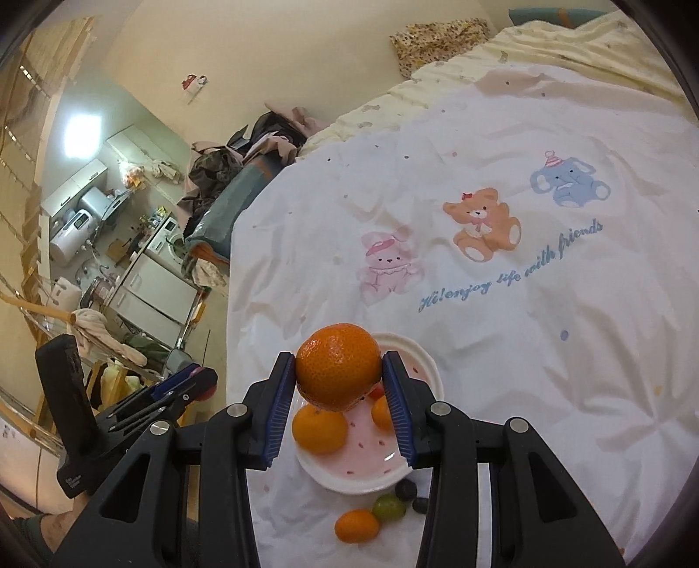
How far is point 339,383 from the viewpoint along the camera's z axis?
108mm

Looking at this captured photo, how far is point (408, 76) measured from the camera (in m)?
1.114

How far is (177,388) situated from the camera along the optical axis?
0.180 m

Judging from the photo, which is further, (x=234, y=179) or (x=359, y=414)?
(x=234, y=179)

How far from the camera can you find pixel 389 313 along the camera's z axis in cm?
36.0

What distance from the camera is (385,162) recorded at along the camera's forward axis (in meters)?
0.582

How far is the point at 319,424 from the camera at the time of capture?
0.268m

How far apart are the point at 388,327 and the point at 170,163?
11.257 ft

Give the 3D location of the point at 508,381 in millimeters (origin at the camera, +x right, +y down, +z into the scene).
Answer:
(162, 86, 208)

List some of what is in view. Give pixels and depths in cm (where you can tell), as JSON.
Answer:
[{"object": "brown bear", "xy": [482, 223], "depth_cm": 32.9}, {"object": "bright ceiling light", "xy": [83, 130]}, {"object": "bed", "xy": [545, 306], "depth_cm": 22.0}]

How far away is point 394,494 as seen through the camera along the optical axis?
8.17 inches

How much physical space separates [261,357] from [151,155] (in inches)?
131.87

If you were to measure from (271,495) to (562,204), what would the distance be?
53.6cm

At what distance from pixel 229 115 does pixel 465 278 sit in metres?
1.648

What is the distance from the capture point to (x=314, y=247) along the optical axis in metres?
0.542

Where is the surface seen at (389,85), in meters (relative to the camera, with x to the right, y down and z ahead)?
(0.288, -1.174, 1.191)

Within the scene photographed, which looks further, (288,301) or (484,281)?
(288,301)

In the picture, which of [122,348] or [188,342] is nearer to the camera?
[122,348]
